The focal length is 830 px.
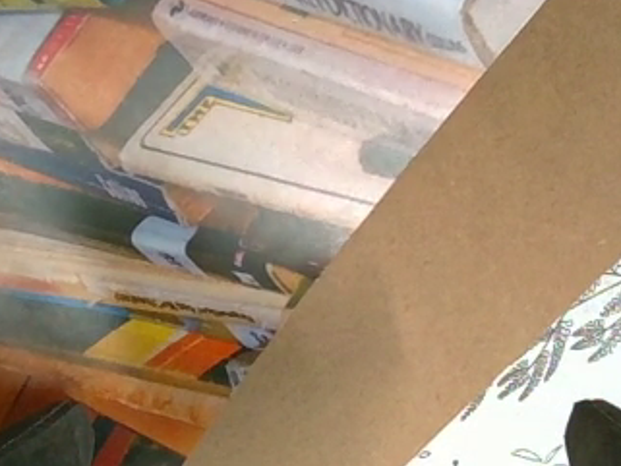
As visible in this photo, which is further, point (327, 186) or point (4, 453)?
point (327, 186)

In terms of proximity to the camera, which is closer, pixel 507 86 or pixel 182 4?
pixel 182 4

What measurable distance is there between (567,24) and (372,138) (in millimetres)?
62

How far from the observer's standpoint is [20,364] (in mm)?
147

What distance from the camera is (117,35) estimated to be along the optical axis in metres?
0.151

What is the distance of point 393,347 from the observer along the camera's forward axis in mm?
186

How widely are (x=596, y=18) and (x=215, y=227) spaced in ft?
0.366

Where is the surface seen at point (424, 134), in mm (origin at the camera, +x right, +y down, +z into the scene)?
(25, -21, 184)

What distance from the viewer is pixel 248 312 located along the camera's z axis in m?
0.168

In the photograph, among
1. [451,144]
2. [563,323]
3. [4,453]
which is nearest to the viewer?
[4,453]

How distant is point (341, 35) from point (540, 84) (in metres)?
0.057

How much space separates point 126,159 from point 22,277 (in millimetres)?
28

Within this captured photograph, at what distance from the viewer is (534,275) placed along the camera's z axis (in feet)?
0.672

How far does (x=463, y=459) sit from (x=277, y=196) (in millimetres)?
84

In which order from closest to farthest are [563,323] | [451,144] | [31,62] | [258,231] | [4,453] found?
1. [4,453]
2. [31,62]
3. [258,231]
4. [451,144]
5. [563,323]

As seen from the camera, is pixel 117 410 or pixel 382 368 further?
pixel 382 368

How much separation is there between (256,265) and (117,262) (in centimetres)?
2.8

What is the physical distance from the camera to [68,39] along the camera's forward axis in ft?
0.484

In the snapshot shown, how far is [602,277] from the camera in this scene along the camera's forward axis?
219mm

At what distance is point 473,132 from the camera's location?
0.627 ft

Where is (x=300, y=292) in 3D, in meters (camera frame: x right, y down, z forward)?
(-0.002, 0.013, 0.173)

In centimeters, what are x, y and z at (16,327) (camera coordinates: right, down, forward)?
(-5.1, 1.7, 14.7)

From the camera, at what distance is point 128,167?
0.505 feet
